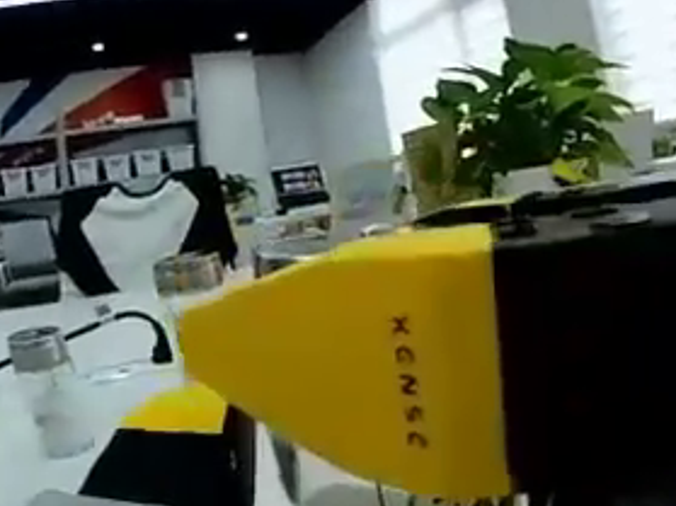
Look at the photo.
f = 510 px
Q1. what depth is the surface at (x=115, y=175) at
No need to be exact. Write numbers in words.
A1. Four hundred seventy-four centimetres.

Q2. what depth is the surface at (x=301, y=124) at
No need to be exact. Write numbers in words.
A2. Five hundred sixty-six centimetres.

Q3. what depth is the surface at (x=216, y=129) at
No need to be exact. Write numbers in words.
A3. Five hundred twenty-two centimetres.

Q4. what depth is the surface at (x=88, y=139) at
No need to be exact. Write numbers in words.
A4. Four hundred seventy centimetres.

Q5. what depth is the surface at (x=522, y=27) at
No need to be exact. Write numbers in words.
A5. Two hundred seventy-three centimetres.

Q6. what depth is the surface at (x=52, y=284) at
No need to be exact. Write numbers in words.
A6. Three hundred eighty-eight centimetres.

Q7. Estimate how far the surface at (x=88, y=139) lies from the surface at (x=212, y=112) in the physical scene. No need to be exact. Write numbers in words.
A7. One hundred thirty-eight centimetres.

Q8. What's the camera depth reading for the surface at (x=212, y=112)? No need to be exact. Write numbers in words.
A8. Five hundred twenty centimetres.

